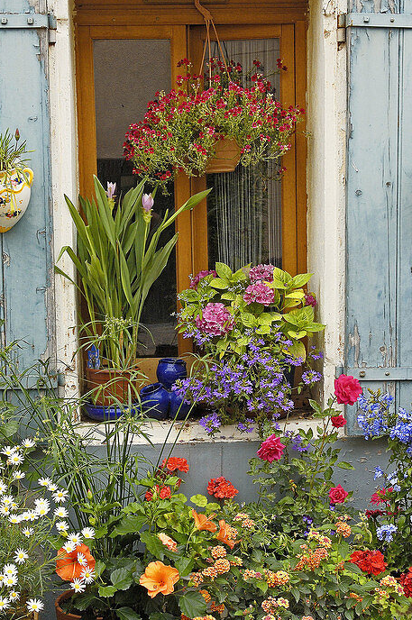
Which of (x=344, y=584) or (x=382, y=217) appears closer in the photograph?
(x=344, y=584)

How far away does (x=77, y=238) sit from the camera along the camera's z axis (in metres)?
3.39

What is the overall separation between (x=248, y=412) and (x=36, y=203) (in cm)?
123

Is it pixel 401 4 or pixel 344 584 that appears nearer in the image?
pixel 344 584

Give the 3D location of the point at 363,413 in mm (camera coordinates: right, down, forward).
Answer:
(652, 427, 3207)

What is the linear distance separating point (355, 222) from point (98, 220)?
1.09m

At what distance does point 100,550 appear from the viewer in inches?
109

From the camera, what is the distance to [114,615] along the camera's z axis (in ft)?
9.04

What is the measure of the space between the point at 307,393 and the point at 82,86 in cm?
176

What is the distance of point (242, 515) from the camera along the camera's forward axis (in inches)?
114

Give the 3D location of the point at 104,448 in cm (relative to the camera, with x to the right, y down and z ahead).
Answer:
(-42, 58, 321)

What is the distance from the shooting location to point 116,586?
2.57 meters

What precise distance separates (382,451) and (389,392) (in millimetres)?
257

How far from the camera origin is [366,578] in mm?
2780

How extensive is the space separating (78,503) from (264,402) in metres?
0.87

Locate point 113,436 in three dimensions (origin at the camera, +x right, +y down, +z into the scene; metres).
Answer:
(-0.38, 0.51, 3.14)

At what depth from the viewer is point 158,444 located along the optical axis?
3.26 meters

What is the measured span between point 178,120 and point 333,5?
0.80 metres

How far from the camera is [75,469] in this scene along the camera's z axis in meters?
2.72

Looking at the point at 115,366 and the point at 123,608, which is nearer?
the point at 123,608

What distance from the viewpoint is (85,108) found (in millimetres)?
3639
